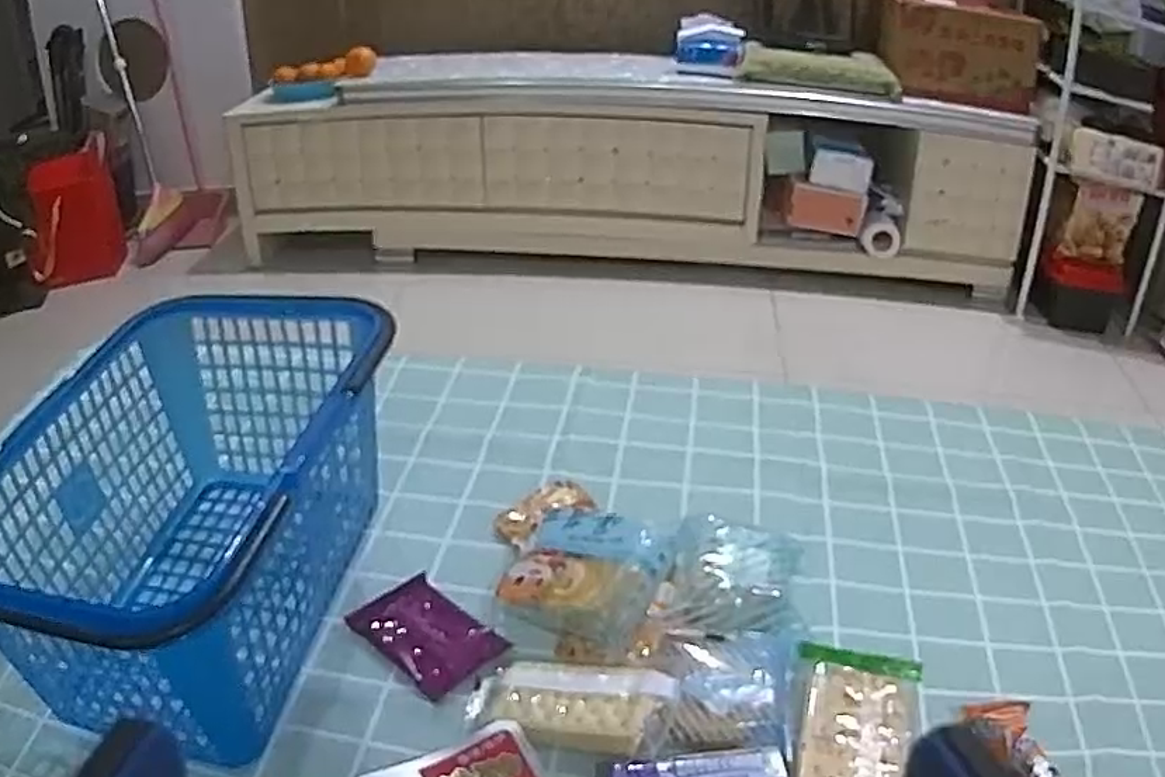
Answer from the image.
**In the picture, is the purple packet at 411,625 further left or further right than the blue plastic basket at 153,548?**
Right

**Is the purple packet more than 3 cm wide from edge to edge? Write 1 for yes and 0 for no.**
1

